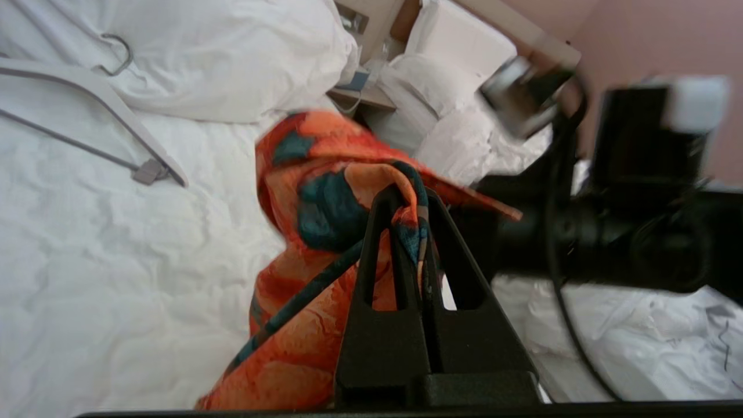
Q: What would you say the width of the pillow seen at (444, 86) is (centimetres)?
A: 17.6 cm.
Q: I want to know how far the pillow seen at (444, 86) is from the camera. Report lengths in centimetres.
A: 145.7 cm.
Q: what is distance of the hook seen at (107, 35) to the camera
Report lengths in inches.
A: 27.1 in.
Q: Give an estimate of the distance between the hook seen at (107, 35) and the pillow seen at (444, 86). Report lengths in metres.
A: 1.101 m.
